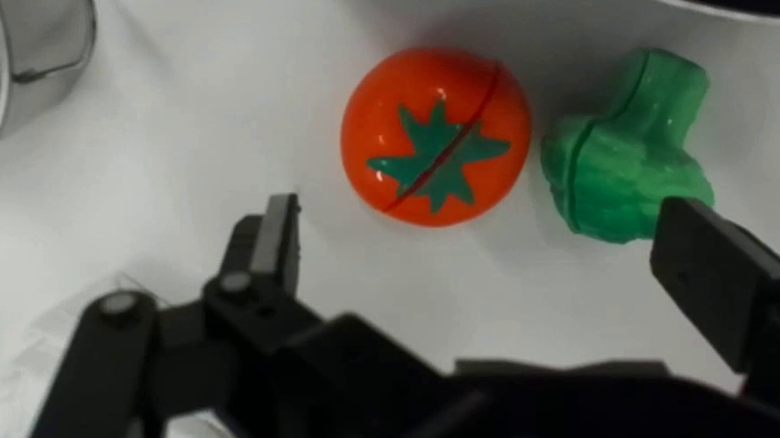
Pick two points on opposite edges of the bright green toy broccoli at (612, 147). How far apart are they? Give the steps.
Actual span ≈ 4.1 cm
Endpoints: (541, 151), (683, 144)
Apparent span = sqrt((683 - 541)^2 + (151 - 144)^2) = 142 px
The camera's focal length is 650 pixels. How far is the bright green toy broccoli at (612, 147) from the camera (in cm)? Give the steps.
Distance = focal length * actual span / apparent span = 650 * 4.1 / 142 = 18.8 cm
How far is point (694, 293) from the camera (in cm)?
14.2
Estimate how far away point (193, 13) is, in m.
0.23
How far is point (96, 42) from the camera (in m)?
0.23
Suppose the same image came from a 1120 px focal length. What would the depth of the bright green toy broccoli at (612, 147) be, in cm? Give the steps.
Distance = focal length * actual span / apparent span = 1120 * 4.1 / 142 = 32.3 cm
